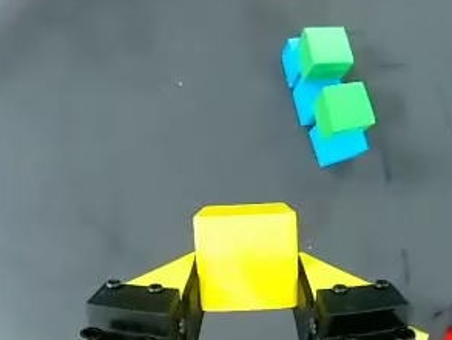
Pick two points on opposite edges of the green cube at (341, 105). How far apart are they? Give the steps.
Physical size ≈ 2.9 cm
Endpoints: (337, 86), (348, 131)
Apparent size = √((348 - 337)² + (131 - 86)²) = 46 px
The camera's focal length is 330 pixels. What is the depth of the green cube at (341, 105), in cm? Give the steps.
Distance = focal length · physical size / apparent size = 330 · 2.9 / 46 = 20.8 cm
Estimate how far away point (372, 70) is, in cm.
27.7
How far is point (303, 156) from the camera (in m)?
0.250
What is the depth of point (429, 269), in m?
0.236
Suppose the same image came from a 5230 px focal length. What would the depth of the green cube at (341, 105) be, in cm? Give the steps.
Distance = focal length · physical size / apparent size = 5230 · 2.9 / 46 = 329.7 cm
